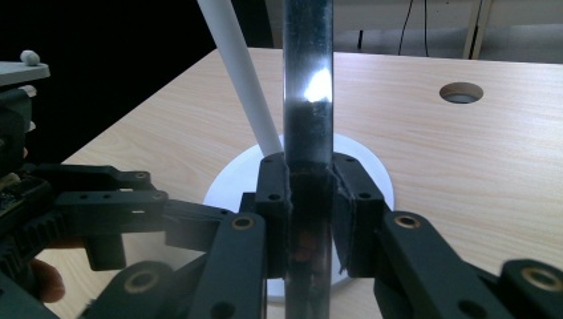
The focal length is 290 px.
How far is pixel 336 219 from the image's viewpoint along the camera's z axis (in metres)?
0.082

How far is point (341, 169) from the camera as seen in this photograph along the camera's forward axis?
0.088 meters

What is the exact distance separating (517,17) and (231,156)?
4.615 ft

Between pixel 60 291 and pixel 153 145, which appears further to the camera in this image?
pixel 153 145

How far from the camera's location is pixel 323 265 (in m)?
0.083

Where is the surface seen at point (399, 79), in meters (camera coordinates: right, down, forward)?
(0.176, -0.119, 0.429)

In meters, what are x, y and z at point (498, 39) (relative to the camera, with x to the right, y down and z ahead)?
(1.086, -0.598, 1.429)

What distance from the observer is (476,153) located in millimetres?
303

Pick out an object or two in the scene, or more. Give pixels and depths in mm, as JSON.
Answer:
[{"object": "shiny handle", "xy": [308, 87], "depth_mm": 85}]

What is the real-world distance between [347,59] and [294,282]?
49.0cm

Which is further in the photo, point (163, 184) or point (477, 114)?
point (163, 184)

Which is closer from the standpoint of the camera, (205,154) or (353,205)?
(353,205)

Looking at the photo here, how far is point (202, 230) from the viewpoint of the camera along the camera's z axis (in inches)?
5.36

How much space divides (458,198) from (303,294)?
0.249 metres

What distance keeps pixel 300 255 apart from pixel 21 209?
12.6 centimetres

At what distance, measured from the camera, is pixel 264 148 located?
250 mm

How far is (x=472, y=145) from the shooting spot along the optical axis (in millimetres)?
311

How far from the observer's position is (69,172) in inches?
5.93
